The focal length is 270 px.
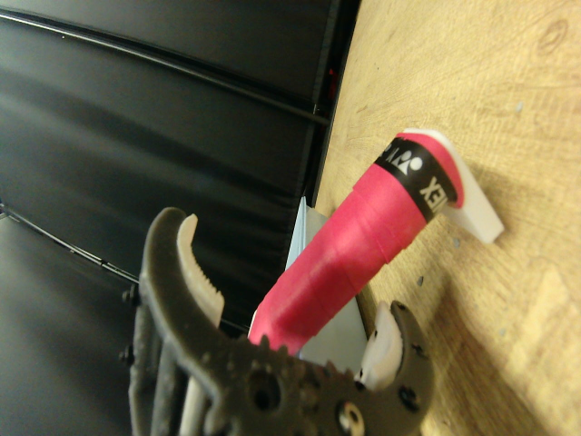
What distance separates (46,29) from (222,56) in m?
0.436

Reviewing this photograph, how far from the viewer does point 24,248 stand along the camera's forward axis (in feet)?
2.250

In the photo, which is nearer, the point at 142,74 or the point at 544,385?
the point at 544,385

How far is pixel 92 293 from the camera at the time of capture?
644 millimetres

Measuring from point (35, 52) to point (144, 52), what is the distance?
0.930 ft

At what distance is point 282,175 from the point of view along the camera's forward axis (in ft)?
2.068

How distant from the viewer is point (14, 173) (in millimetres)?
671

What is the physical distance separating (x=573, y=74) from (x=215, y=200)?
0.622 meters

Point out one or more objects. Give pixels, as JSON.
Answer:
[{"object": "red handle", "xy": [349, 250]}]

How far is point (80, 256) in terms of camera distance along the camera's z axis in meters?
0.703

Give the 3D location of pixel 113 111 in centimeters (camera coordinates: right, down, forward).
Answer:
(-38.6, -20.5, 63.1)

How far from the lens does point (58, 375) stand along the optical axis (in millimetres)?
572

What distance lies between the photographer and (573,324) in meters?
0.054

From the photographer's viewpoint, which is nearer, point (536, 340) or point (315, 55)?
point (536, 340)

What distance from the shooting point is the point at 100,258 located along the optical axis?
0.701 meters

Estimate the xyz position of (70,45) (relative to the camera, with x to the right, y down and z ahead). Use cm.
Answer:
(-48.8, -35.9, 61.8)

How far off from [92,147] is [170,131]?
0.206 meters
